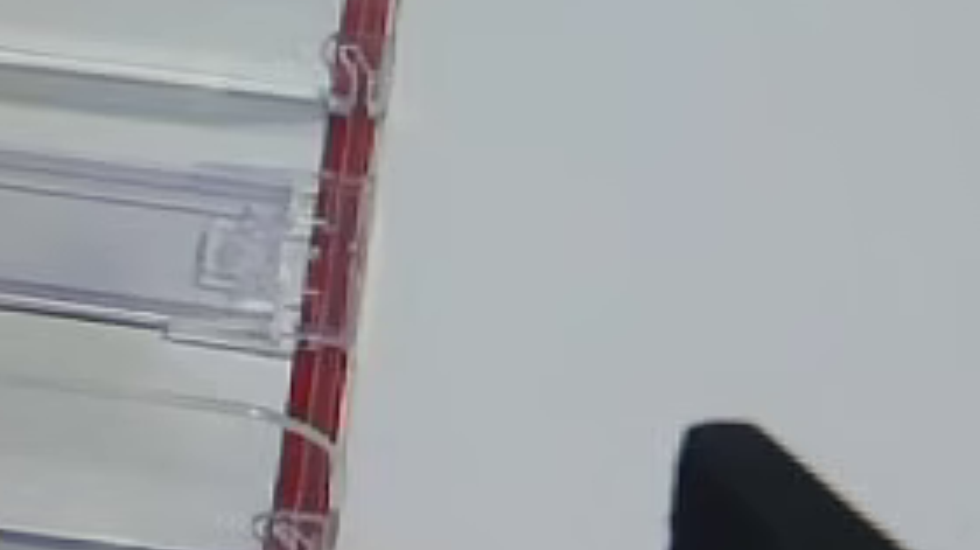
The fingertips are 16.9 cm off the table.
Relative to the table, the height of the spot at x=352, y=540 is 0.0 cm.
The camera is 28.2 cm above the table.
